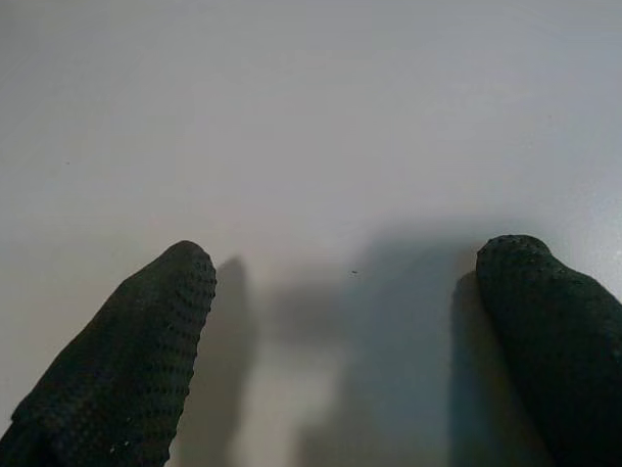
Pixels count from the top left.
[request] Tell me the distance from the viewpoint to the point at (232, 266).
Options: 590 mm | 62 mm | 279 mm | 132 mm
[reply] 132 mm
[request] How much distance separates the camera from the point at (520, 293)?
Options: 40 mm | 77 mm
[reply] 77 mm
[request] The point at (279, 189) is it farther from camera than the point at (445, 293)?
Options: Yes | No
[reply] Yes
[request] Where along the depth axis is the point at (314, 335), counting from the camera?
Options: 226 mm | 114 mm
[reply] 114 mm
